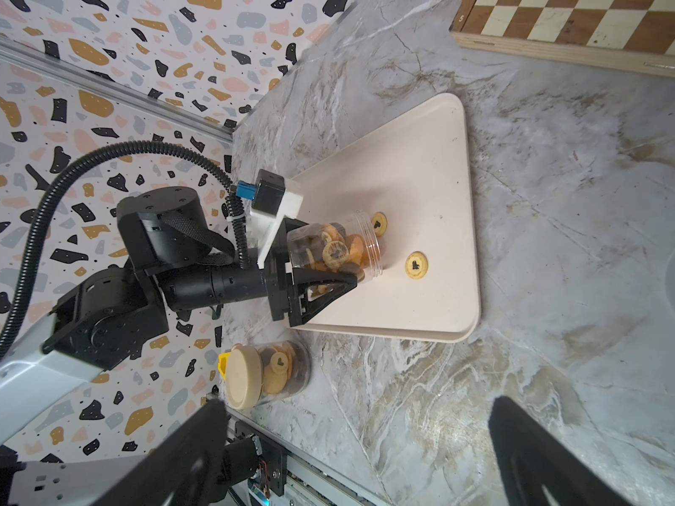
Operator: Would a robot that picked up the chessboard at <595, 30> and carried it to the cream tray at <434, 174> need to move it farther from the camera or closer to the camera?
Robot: farther
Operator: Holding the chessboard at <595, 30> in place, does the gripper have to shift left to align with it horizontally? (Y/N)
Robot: N
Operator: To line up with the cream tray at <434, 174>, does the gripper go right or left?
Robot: right
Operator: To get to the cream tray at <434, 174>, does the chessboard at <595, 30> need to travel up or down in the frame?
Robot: down
